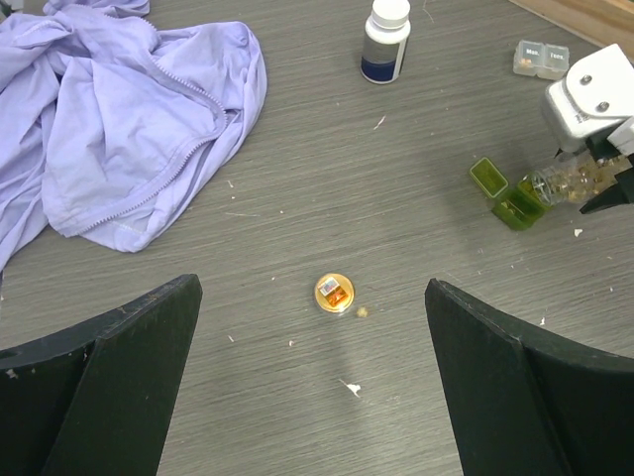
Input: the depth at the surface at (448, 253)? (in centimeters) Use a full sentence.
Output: The distance from the camera to the surface at (448, 253) is 39.0 cm.
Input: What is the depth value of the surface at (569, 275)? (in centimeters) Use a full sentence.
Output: The distance from the camera to the surface at (569, 275) is 37.9 cm.
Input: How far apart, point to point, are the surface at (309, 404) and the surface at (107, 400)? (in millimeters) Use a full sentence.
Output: Between the surface at (309, 404) and the surface at (107, 400), the distance is 284 mm.
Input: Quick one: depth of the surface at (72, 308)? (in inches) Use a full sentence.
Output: From where the picture was taken, the surface at (72, 308) is about 14.8 in away.
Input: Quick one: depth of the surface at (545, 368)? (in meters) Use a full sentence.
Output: In camera coordinates, the surface at (545, 368) has a depth of 0.072 m.
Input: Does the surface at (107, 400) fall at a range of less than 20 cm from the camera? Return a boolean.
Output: true
